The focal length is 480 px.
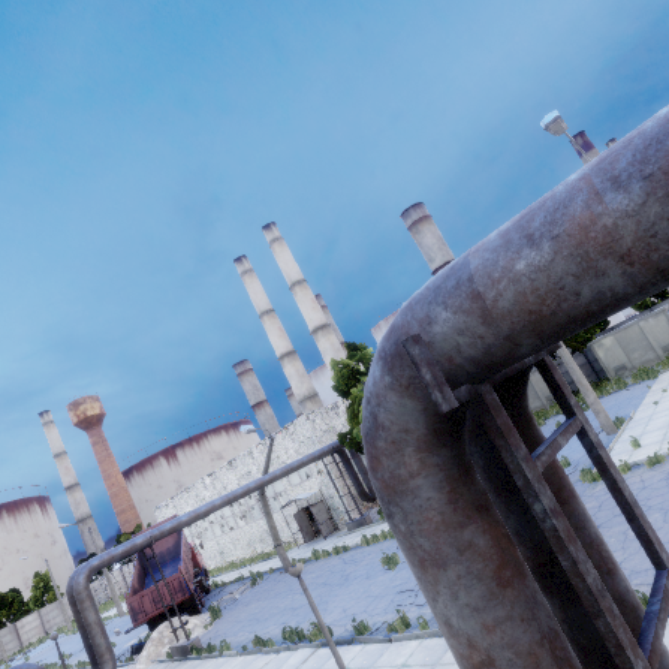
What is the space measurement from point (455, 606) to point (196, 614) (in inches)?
1151

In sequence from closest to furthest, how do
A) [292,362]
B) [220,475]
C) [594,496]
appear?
[594,496] < [220,475] < [292,362]

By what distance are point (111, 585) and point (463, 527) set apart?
5277 centimetres

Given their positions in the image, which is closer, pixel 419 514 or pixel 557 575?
pixel 419 514

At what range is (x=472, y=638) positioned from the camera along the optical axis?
233 centimetres

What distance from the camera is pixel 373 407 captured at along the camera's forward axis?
2.55 metres

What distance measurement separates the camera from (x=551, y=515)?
2255 mm

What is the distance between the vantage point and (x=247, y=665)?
1493 centimetres

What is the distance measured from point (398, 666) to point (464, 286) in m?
11.2

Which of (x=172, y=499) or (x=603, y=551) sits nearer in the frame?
(x=603, y=551)

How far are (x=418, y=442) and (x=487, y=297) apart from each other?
841mm

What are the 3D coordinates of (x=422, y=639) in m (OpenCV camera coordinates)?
(2.08, 7.25, 10.98)

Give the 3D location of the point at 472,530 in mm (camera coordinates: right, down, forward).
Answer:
(702, 1011, 2411)

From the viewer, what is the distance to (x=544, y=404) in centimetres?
3998

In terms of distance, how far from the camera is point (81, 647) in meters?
37.2

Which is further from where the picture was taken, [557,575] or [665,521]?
[665,521]

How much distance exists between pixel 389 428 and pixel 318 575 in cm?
2264

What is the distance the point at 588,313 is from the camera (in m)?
1.95

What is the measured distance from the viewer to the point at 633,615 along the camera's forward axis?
2.98 meters

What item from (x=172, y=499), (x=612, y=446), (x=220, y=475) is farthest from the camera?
(x=172, y=499)

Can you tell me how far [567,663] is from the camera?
2318 millimetres

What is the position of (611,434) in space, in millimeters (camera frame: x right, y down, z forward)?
(12299, 4541, 21293)

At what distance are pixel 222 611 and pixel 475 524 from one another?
1068 inches
